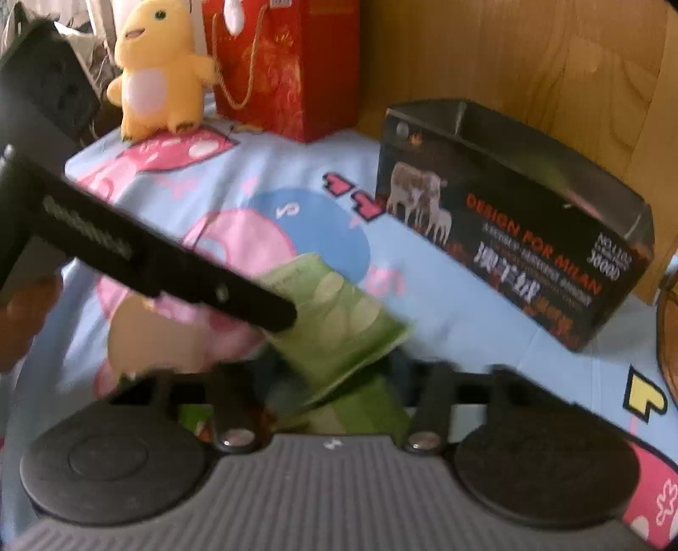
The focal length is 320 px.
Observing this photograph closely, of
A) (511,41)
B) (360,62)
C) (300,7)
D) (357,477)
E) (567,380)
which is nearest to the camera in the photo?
(357,477)

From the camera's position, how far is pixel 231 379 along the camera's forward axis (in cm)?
8.2

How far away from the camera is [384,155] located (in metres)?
0.221

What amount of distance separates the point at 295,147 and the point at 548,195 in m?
0.274

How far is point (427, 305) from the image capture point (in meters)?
0.192

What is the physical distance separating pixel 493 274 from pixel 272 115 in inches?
12.40

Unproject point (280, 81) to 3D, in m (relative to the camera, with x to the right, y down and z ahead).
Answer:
(-0.060, -0.221, 0.311)

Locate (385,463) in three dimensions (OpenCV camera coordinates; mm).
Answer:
(10, 35, 51)

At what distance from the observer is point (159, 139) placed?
14.93 inches

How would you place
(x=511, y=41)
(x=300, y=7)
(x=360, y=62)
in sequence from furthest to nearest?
(x=360, y=62)
(x=300, y=7)
(x=511, y=41)

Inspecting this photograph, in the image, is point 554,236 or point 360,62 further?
point 360,62

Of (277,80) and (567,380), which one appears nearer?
(567,380)

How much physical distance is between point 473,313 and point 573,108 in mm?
223

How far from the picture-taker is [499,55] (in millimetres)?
220

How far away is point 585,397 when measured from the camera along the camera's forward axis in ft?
0.458

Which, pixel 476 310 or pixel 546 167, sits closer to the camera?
pixel 476 310

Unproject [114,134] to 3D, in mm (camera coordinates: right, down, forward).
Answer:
(-385, -246, 419)

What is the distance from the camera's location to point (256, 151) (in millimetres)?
332

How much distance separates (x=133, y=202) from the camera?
0.872 feet

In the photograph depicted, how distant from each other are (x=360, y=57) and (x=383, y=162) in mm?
223

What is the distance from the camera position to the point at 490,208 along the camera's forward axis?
17.9 cm

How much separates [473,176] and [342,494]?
18.6cm

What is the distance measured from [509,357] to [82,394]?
0.270m
